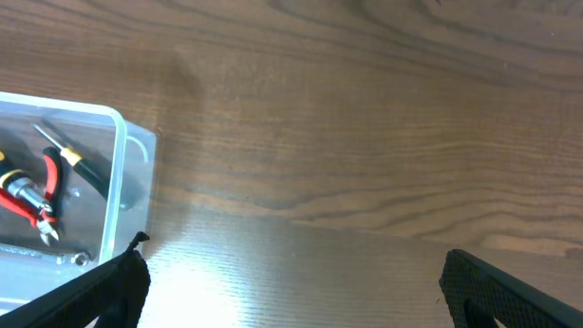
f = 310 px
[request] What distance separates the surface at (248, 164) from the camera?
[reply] It's about 359 mm away.
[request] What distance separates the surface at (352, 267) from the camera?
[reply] It's about 356 mm away.
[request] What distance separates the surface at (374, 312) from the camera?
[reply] It's about 354 mm away.
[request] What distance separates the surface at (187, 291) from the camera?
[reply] It's about 356 mm away.
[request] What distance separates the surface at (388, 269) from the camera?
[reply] It's about 355 mm away.
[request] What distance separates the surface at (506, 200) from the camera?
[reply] It's about 357 mm away.
